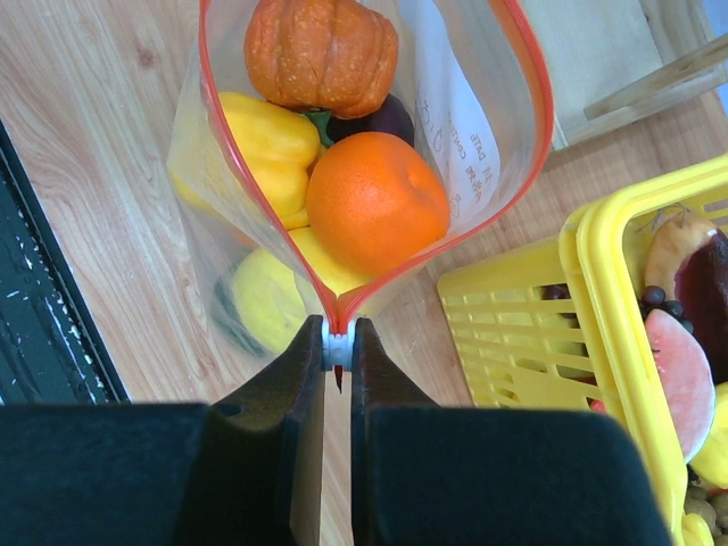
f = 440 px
1. Give an estimate of the distance between the point at [441, 511] and the point at [134, 168]. Measure in millimetres. Digits only.
386
2. distance from camera to the point at [441, 511]? Measure in millimetres. Digits only.
29
3. Looking at this photo, is the point at [134, 168] farther from the camera than the point at [710, 296]?
no
4. What is the distance between the camera and the point at [424, 356]? Measure in millimetres. Digits only.
409
